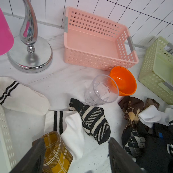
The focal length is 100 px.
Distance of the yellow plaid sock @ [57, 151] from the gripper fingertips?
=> 13.4 cm.
